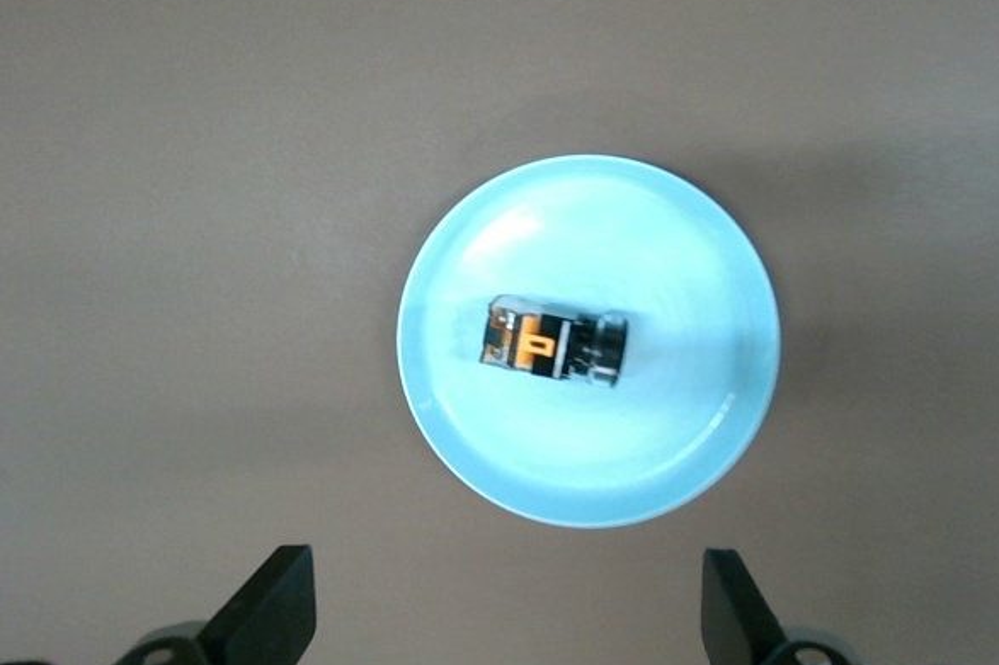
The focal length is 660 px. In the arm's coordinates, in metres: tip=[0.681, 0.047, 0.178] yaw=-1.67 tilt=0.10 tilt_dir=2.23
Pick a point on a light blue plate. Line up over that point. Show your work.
Light blue plate: pixel (596, 233)
Going straight down, the gripper lands at: (555, 402)
Error right in the image ≈ 0.022 m
Error up in the image ≈ 0.086 m
Image right, in the arm's axes = (cos(yaw), sin(yaw)) = (cos(-1.67), sin(-1.67)) = (-0.099, -0.995)
Image up, in the arm's axes = (-sin(yaw), cos(yaw)) = (0.995, -0.099)
Move = error right × image right + error up × image up = 0.022 × (-0.099, -0.995) + 0.086 × (0.995, -0.099) = (0.083, -0.030) m
Target = tip + move = (0.681, 0.047) + (0.083, -0.030) = (0.764, 0.017) m
Distance to move = √(0.083² + (-0.030)²) = 0.088 m
Lined up already (within 0.02 m)? 0.088 ≥ 0.02, so no
